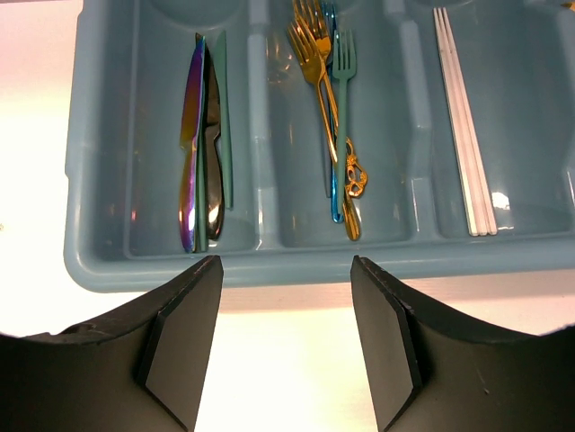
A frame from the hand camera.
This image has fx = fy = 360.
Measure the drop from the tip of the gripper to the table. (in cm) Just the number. 16.8
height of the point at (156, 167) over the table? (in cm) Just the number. 2.6
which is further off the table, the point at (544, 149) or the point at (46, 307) point at (544, 149)
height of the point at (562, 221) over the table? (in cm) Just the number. 4.3
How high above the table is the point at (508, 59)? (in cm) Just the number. 2.7
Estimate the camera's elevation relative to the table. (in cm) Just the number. 31.8
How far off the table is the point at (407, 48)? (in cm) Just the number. 7.5
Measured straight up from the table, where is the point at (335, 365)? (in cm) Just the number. 0.0
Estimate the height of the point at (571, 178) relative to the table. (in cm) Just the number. 5.4
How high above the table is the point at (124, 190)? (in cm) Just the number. 5.8
